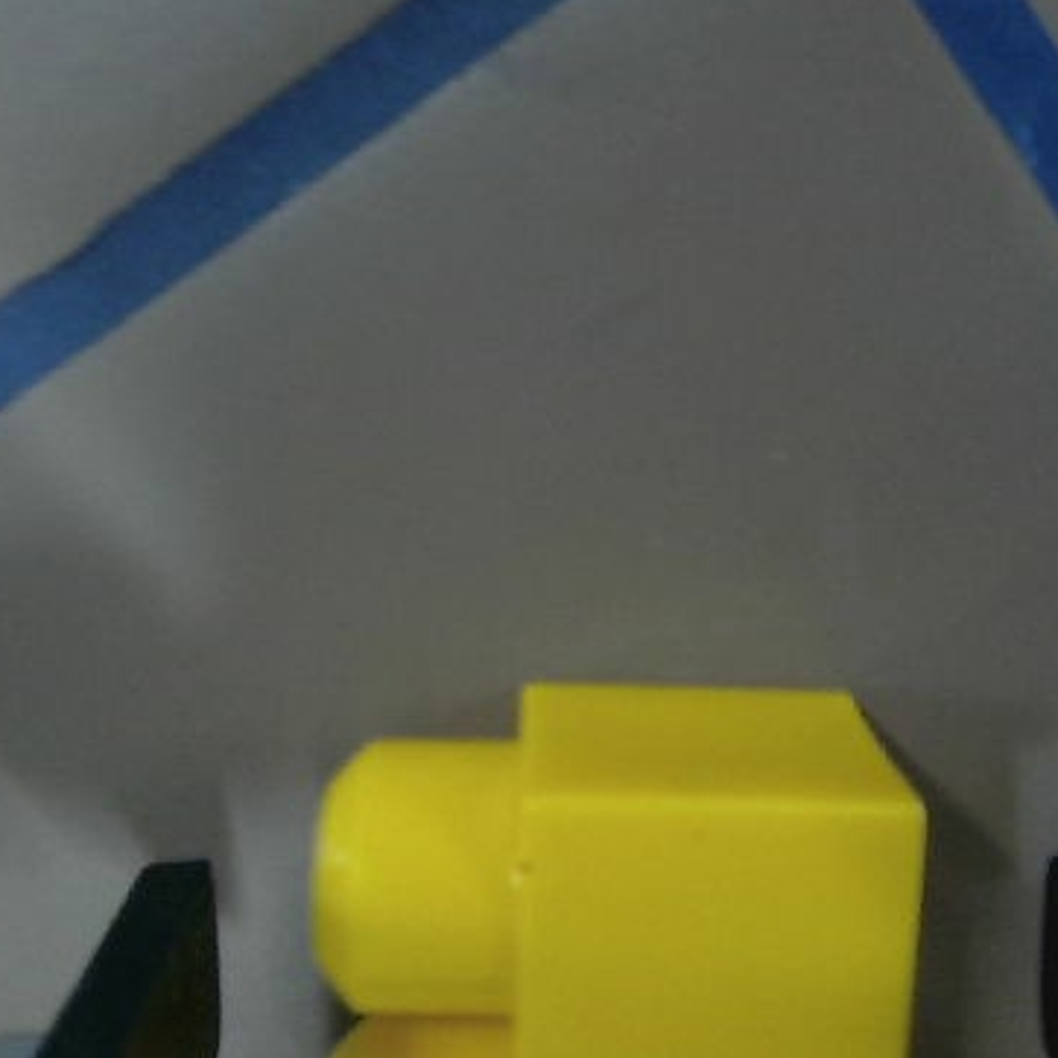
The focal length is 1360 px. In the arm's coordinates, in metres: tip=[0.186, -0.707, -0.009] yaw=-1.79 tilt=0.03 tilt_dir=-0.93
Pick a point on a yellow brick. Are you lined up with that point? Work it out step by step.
Yellow brick: at (653, 884)
Where the gripper would land: (636, 880)
Error right in the picture ≈ -0.001 m
Error up in the picture ≈ 0.014 m
Picture right, in the arm's axes = (cos(yaw), sin(yaw)) = (cos(-1.79), sin(-1.79)) = (-0.217, -0.976)
Picture up, in the arm's axes = (-sin(yaw), cos(yaw)) = (0.976, -0.217)
Move = error right × picture right + error up × picture up = -0.001 × (-0.217, -0.976) + 0.014 × (0.976, -0.217) = (0.014, -0.002) m
Goal = tip + move = (0.186, -0.707) + (0.014, -0.002) = (0.200, -0.709) m
Distance to move = √(0.014² + (-0.002)²) = 0.014 m
Lined up (within 0.02 m)? 0.014 < 0.02, so yes
